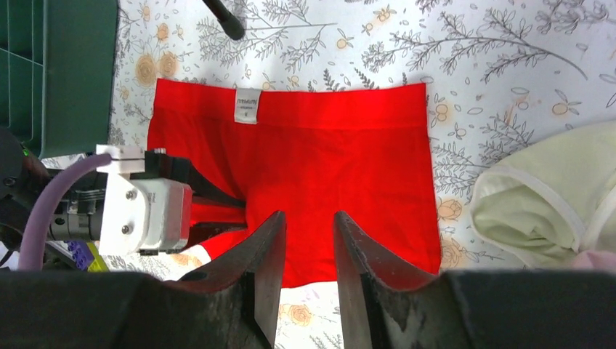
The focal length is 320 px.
Does the part of the pale green garment near (544, 194) fall inside the right half of the frame?
Answer: Yes
Hit the pale green garment near (544, 194) sideways toward the farthest side edge of the frame. Which way is that, right or left?
Answer: Left
